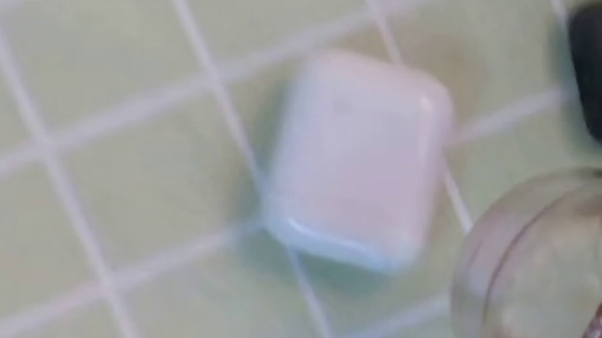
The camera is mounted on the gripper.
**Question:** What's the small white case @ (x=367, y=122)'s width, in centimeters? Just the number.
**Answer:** 4.3

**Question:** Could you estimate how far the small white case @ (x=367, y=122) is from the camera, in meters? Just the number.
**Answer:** 0.284

